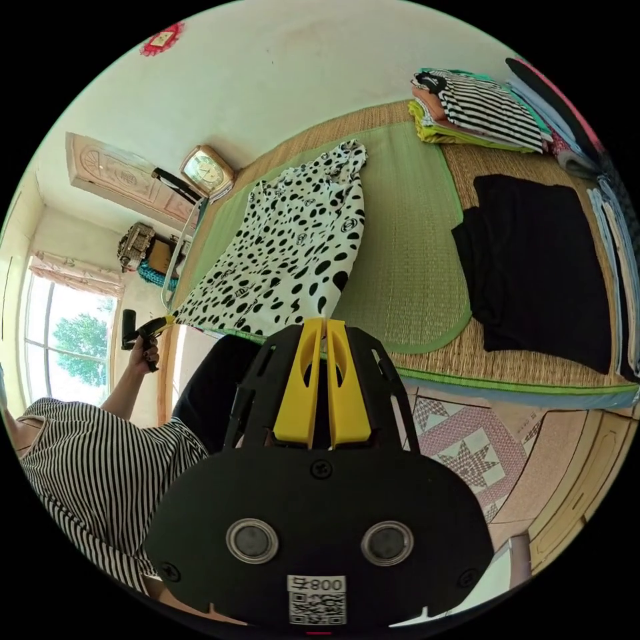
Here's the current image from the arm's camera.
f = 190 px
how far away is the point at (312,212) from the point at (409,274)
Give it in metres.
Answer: 0.326 meters
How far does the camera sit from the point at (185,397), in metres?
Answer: 0.463 meters
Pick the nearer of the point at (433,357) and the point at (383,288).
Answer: the point at (433,357)
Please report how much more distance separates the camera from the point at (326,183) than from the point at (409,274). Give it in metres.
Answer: 0.146 meters
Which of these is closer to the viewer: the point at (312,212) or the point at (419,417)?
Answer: the point at (312,212)
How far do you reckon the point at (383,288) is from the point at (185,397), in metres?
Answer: 0.621 meters
